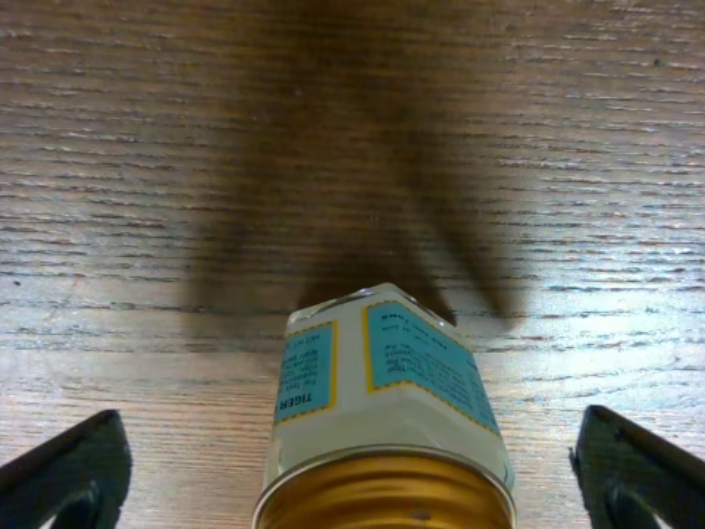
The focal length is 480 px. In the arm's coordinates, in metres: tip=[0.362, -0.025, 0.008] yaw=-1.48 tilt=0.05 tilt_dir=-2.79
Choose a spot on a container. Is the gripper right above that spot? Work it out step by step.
Container: pixel (389, 456)
Going straight down, the gripper lands at: (352, 369)
Gap right in the image ≈ 0.004 m
Gap up in the image ≈ 0.024 m (measured in the arm's xy plane; from this camera angle, the point appears below the landing spot)
Image right, in the arm's axes = (cos(yaw), sin(yaw)) = (cos(-1.48), sin(-1.48)) = (0.091, -0.996)
Image up, in the arm's axes = (-sin(yaw), cos(yaw)) = (0.996, 0.091)
Move = gap right * image right + gap up * image up = 0.004 * (0.091, -0.996) + 0.024 * (0.996, 0.091) = (0.024, -0.002) m
New position = tip + move = (0.362, -0.025) + (0.024, -0.002) = (0.386, -0.027) m
Length of the move = sqrt(0.024^2 + (-0.002)^2) = 0.024 m
Lined up (within 0.02 m)? 0.024 >= 0.02, so no
